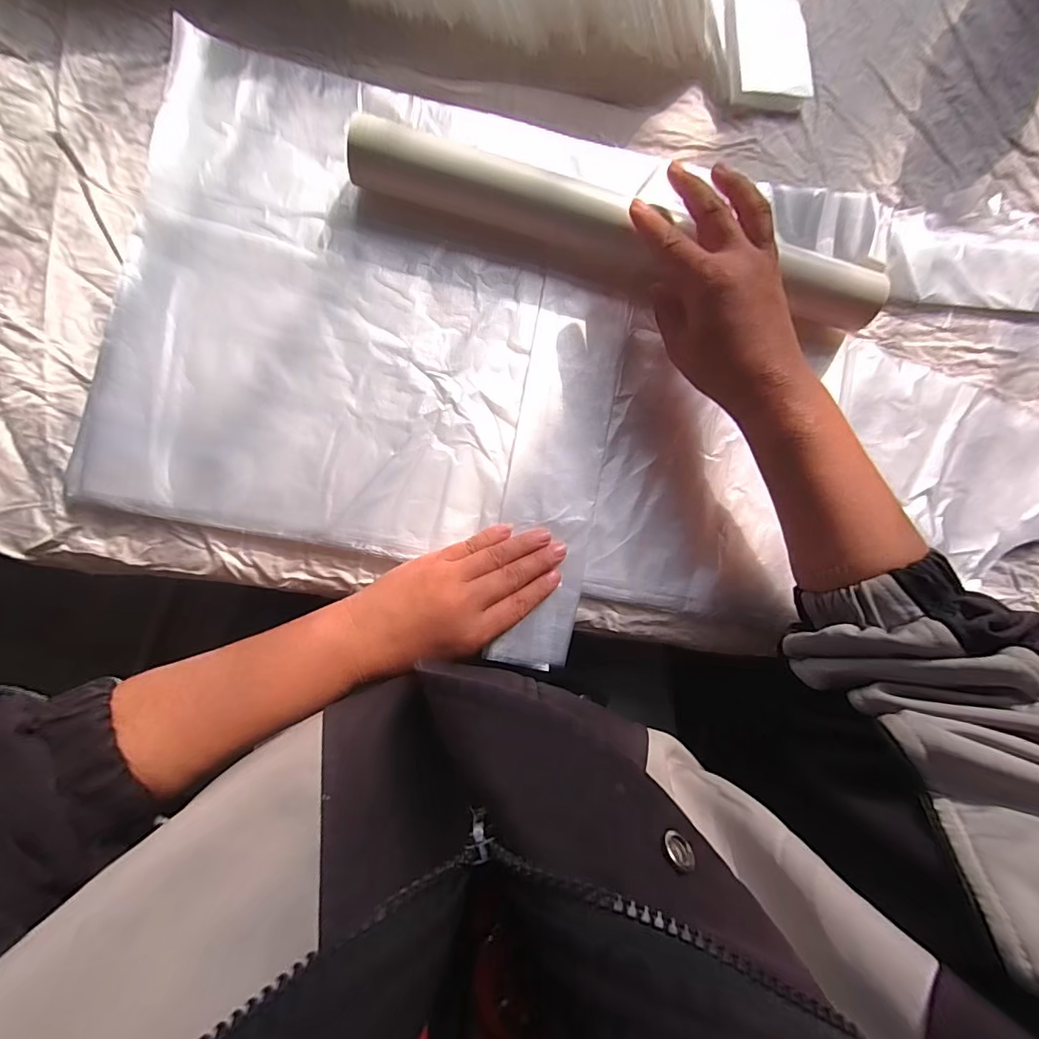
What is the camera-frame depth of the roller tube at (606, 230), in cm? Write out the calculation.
Edge pixels: (345, 158), (874, 320)
True size parallel to the image plane: about 37.4 cm
Size in pixels = sqrt((874 - 345)^2 + (320 - 158)^2) = 553 px
Focal length: about 480 px
Distance = focal length * true size / size in pixels = 480 * 37.4 / 553 = 32.5 cm
